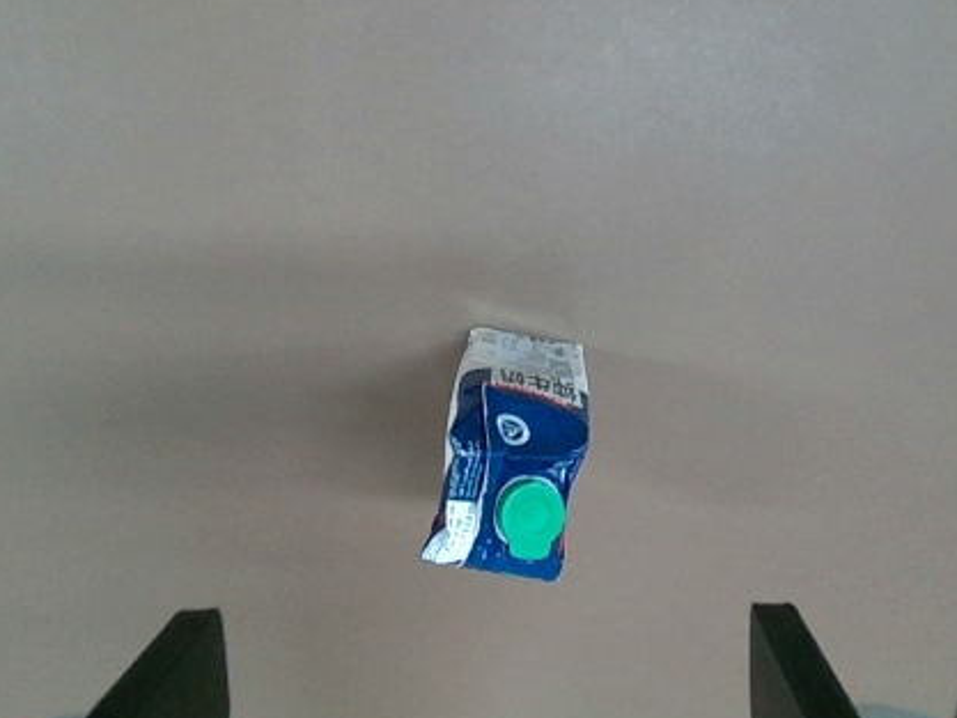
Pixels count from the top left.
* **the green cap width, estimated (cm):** 3
